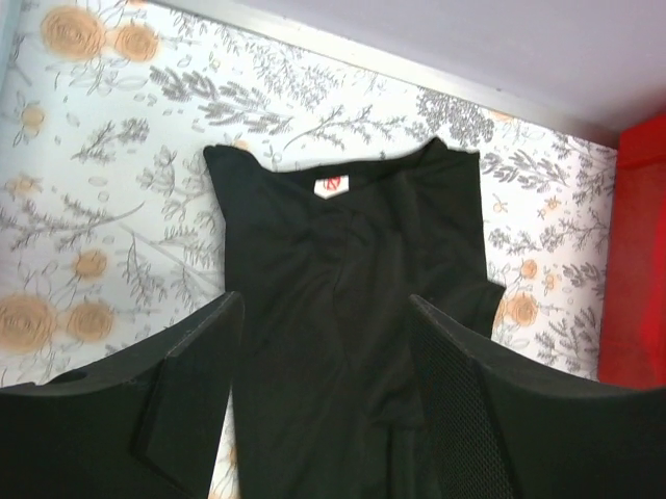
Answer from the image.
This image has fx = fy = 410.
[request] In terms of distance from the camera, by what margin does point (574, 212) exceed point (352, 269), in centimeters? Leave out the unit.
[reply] 6.9
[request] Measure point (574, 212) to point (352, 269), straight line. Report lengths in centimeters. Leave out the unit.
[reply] 24.0
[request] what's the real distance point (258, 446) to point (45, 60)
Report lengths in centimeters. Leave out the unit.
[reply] 31.0
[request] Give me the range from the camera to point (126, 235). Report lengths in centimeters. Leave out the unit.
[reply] 28.5
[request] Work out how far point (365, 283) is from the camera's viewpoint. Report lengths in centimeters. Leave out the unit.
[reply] 33.1
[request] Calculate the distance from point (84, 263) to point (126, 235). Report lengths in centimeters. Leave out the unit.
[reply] 3.3
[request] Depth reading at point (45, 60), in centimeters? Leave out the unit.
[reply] 27.6
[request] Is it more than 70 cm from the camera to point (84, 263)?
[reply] no
